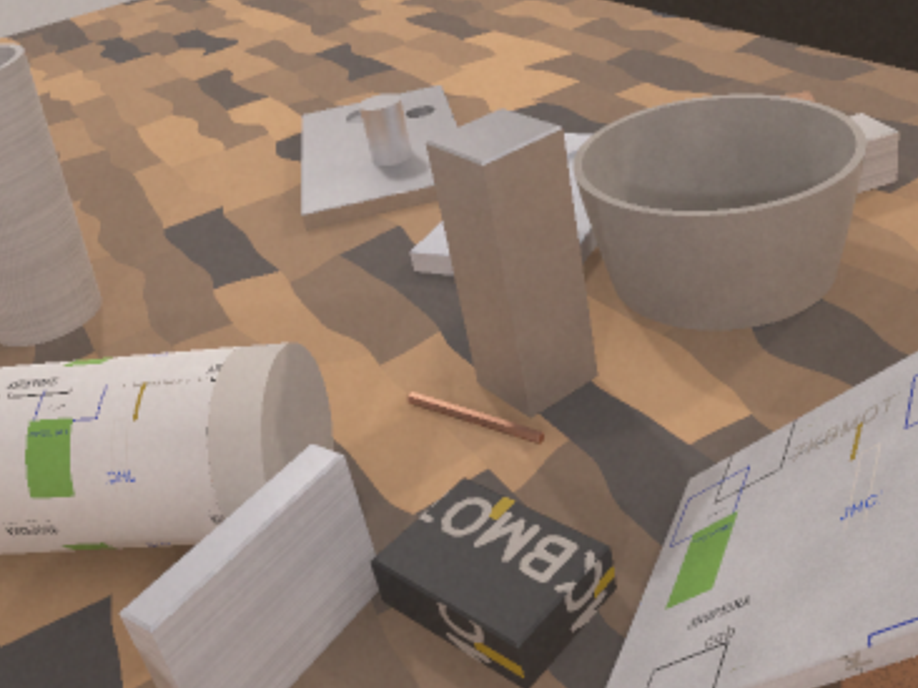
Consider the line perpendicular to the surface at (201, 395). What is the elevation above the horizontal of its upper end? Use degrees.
68
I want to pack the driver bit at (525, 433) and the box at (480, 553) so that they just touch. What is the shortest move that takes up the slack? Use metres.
0.03
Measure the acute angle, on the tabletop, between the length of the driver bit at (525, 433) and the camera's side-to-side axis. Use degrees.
37
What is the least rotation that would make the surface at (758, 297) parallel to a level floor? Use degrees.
78
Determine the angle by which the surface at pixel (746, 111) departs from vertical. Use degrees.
10
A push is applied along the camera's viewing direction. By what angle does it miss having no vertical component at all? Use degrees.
33
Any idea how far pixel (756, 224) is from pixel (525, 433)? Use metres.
0.10
